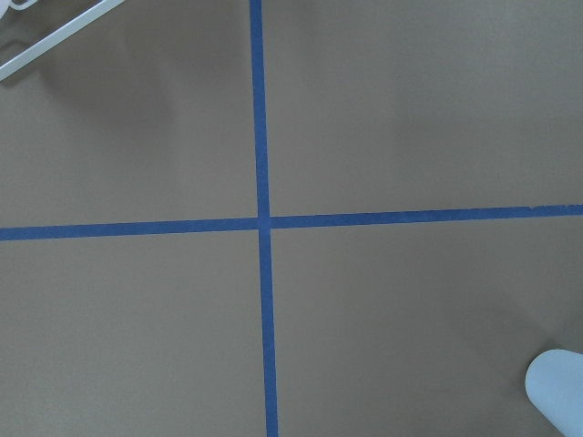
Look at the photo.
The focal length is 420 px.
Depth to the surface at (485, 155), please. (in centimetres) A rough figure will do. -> 37 centimetres
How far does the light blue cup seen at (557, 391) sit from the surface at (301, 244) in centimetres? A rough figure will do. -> 23 centimetres
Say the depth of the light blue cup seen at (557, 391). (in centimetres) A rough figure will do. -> 33 centimetres
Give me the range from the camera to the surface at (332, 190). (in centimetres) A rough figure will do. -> 35 centimetres
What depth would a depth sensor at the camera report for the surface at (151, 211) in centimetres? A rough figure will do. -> 34 centimetres
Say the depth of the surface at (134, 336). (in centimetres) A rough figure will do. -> 34 centimetres
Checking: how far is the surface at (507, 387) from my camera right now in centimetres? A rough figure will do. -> 38 centimetres
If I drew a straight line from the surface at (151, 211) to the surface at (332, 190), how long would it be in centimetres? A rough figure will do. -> 15 centimetres
